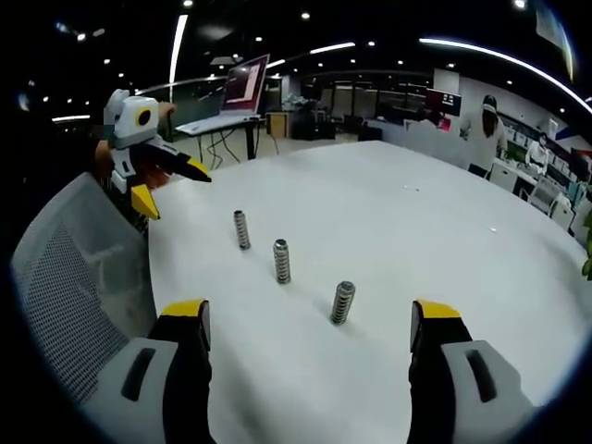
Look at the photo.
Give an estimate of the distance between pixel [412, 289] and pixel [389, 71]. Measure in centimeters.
About 508 cm, straight-line.
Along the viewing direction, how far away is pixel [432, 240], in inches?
Pixel [432, 240] sits about 11 in away.
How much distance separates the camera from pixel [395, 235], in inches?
Pixel [395, 235] sits about 12 in away.
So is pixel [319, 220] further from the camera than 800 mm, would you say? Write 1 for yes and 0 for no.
0
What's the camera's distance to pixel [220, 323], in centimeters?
It's 17 cm away.
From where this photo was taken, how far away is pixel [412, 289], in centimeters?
The camera is 21 cm from pixel [412, 289].
